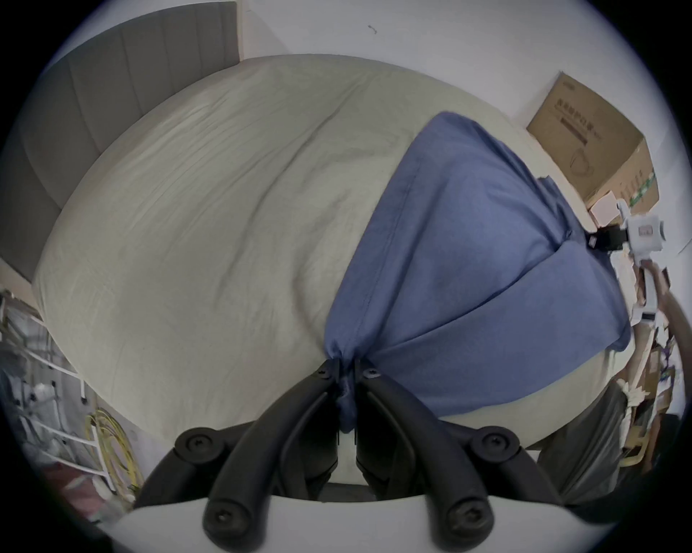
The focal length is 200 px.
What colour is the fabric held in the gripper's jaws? The fabric held in the jaws is blue.
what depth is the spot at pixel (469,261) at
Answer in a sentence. The range from the camera to the spot at pixel (469,261) is 143 millimeters.
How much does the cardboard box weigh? I can't tell how much the box weighs from a photo.
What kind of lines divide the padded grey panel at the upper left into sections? Straight seams
